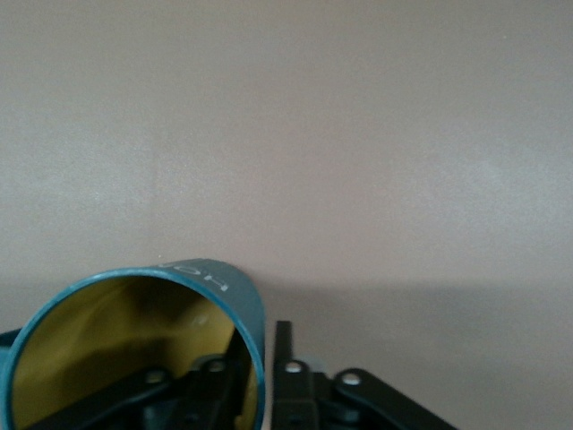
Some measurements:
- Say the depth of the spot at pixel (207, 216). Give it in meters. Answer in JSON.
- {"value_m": 0.208}
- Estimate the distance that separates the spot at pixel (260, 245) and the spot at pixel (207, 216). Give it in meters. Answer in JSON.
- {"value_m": 0.036}
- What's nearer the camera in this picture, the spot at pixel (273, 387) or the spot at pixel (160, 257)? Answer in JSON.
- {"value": "spot at pixel (273, 387)"}
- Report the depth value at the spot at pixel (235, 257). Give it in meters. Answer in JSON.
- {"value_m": 0.207}
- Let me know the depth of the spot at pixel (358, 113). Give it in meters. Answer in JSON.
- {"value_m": 0.213}
